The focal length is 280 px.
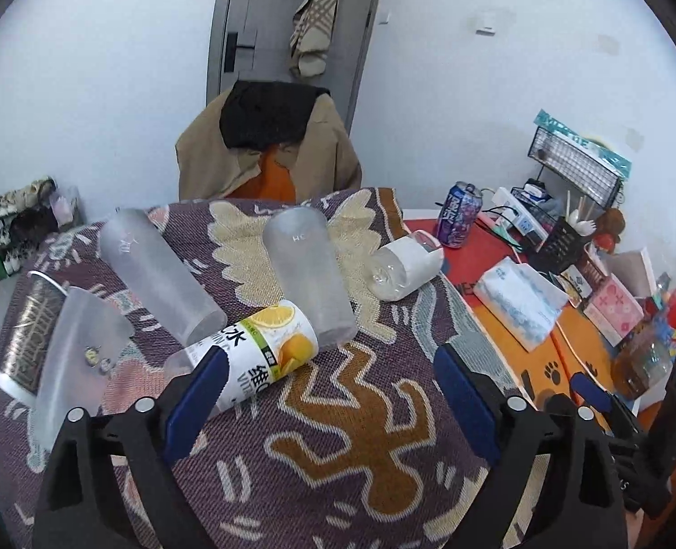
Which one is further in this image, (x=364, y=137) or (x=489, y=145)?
(x=364, y=137)

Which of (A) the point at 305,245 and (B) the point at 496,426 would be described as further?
(A) the point at 305,245

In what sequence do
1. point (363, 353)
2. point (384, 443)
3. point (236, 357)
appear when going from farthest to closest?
point (363, 353), point (384, 443), point (236, 357)

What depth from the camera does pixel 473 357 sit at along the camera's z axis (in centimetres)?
30.4

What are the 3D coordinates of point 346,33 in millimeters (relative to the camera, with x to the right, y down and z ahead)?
(60, -1366, 1131)

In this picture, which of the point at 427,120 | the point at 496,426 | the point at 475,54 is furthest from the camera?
the point at 427,120

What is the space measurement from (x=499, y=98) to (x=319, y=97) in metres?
0.62

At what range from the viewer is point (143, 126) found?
1051 millimetres

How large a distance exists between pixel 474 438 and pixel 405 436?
0.19m

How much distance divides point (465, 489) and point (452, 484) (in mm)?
17

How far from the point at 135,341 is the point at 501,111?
1121mm

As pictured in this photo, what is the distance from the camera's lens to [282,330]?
0.22 m

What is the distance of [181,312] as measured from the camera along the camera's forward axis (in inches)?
8.89

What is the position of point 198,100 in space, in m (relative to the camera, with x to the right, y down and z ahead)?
(-0.731, -0.921, 1.114)

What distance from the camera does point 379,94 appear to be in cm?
128.2

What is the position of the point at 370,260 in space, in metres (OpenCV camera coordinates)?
(0.041, -0.018, 0.346)

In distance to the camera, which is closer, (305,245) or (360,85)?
(305,245)

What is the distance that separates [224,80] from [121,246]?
1355mm

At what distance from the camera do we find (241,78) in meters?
1.13

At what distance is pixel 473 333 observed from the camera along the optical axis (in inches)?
13.01

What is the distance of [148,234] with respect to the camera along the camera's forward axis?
25.7 centimetres

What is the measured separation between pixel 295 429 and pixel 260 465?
0.155ft

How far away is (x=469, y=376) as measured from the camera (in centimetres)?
8.4
